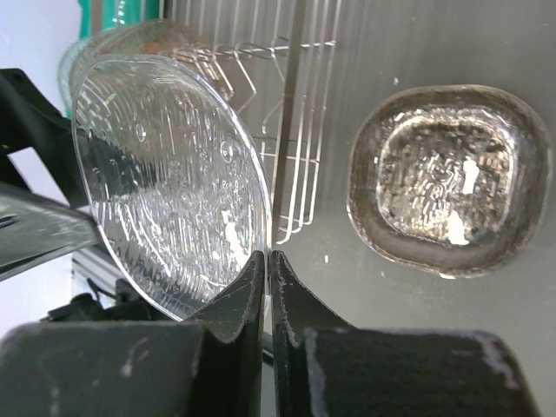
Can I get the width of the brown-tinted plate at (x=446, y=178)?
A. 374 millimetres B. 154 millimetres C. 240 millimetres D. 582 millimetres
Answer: B
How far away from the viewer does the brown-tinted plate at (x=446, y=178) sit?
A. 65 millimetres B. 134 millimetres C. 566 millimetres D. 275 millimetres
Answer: D
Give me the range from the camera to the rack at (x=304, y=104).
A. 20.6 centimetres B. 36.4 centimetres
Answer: B
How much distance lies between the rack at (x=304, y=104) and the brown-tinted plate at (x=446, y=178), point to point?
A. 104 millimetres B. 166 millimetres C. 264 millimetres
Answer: B
